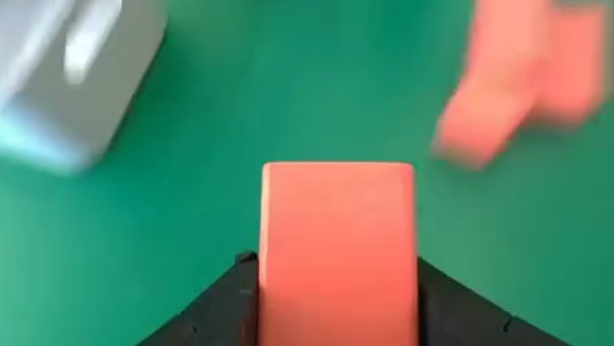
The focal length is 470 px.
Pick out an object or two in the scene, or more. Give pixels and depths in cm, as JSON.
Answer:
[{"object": "red block", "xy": [338, 277], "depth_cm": 8.8}]

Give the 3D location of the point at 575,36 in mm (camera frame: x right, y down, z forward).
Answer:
(139, -70, 250)

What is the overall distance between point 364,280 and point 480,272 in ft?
0.51

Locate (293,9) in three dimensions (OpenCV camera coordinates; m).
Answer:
(-0.009, -0.104, 0.304)

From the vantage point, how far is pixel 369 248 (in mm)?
89

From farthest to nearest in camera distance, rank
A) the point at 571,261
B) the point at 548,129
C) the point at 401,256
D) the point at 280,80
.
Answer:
the point at 280,80, the point at 548,129, the point at 571,261, the point at 401,256

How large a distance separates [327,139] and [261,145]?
0.04 metres

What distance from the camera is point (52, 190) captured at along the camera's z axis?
26.9 centimetres

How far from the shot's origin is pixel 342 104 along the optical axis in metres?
0.27

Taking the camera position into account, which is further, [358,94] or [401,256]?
[358,94]

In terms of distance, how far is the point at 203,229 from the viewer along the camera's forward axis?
24.8 centimetres

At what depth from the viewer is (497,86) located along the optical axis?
228mm

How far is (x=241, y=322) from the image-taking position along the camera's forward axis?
72 mm

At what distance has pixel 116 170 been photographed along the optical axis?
27.0 cm

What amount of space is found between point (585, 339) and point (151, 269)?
0.21 metres

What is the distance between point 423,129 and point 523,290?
0.311 feet

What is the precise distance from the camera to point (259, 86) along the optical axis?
0.927 ft

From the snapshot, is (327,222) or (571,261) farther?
(571,261)
